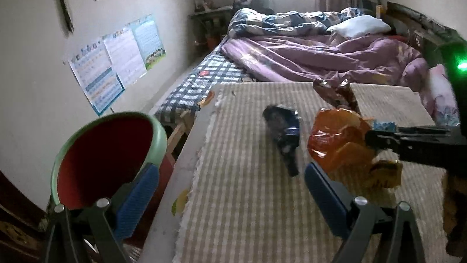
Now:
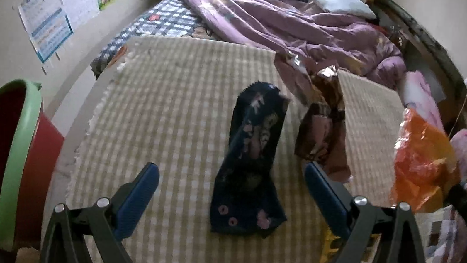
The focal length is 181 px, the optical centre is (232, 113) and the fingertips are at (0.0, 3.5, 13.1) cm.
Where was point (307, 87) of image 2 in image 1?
[333, 96]
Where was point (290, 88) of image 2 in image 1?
[326, 100]
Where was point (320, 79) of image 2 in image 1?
[340, 89]
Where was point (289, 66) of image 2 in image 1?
[321, 86]
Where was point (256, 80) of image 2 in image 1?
[307, 101]
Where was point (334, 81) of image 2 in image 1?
[348, 88]
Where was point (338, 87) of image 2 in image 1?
[352, 92]
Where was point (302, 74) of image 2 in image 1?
[327, 88]
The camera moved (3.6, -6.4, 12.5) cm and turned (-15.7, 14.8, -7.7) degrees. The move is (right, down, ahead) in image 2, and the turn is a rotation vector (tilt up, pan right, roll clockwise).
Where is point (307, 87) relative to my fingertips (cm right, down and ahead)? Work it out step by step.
Same point in image 1: (333, 96)
Lens distortion: too large to triangulate
Estimated depth ≈ 15.0 cm
Right of the camera ≈ 6.6 cm
Down from the camera ≈ -2.3 cm
Offset = (right, down, depth) − fingertips = (6.6, -2.3, 15.0) − (0.0, 3.5, 13.1) = (6.6, -5.8, 1.9) cm
If I closed now, would that point be between the fingertips? no
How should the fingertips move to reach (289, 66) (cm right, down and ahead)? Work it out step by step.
Same point in image 1: (321, 86)
Lens distortion: small
Without the rotation = (321, 86) rotated by (15.7, -14.8, 7.7) degrees = (278, 46)
Disparity in y = 46 − 66 = -20 px
Pixels from centre = 46 − 113 = -67 px
Depth = (focal length × move down − pixels from centre × move ahead) ÷ disparity = (181 × (-6.4) − (-67) × 12.5) ÷ (-20) = (-1158.4 − (-837.5)) ÷ (-20) = -320.9 ÷ (-20) = 16.0 cm
Right of the camera ≈ 5.3 cm
Down from the camera ≈ -4.4 cm
Offset = (right, down, depth) − fingertips = (5.3, -4.4, 16.0) − (0.0, 3.5, 13.1) = (5.3, -7.9, 2.9) cm
If I closed now, would that point be between the fingertips? no
